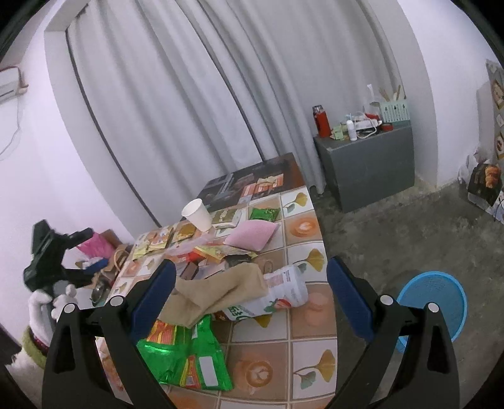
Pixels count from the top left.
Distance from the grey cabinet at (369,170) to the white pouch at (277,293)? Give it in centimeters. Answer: 91.0 centimeters
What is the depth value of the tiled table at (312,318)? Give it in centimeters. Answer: 24.5 centimeters
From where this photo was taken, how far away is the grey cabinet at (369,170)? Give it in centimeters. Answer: 86.6 centimeters
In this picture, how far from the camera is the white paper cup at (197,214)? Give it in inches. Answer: 21.2 inches
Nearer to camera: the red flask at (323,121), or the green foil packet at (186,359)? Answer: The green foil packet
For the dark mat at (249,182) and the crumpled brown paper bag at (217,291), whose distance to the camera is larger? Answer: The dark mat
